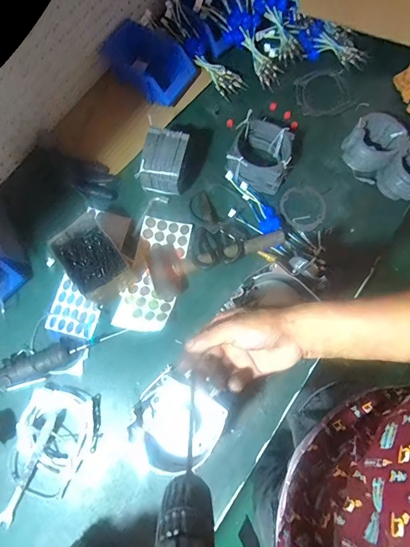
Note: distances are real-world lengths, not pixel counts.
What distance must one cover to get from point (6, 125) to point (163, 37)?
0.390m

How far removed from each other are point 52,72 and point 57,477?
0.785 m

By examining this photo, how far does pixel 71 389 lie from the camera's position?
0.654m

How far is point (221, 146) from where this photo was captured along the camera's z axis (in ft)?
2.594

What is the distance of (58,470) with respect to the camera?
2.036 feet

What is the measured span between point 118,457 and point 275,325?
1.493 ft

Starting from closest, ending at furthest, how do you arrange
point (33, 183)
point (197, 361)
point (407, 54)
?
point (197, 361) → point (33, 183) → point (407, 54)

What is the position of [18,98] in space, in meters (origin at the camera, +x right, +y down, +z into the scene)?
(-0.368, -0.346, 0.681)

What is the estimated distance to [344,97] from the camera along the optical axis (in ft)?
2.710

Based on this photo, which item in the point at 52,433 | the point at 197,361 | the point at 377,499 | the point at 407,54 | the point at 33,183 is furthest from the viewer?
the point at 407,54

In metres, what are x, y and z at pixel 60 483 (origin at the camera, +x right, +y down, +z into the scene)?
(-0.259, 0.376, 0.619)

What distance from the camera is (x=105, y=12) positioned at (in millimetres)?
713

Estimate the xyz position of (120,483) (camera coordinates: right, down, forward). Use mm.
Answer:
(-154, 382, 626)

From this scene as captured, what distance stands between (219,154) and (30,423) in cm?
66.9

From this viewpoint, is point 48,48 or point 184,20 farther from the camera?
point 184,20

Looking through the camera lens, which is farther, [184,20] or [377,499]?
[184,20]

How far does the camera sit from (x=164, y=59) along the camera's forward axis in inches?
31.00

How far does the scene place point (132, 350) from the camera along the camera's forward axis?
662 millimetres

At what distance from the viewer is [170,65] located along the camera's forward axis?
0.788m

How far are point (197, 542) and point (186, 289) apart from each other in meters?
0.492

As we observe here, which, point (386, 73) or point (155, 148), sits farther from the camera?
point (386, 73)

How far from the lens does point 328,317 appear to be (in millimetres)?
368

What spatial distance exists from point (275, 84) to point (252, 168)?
260mm
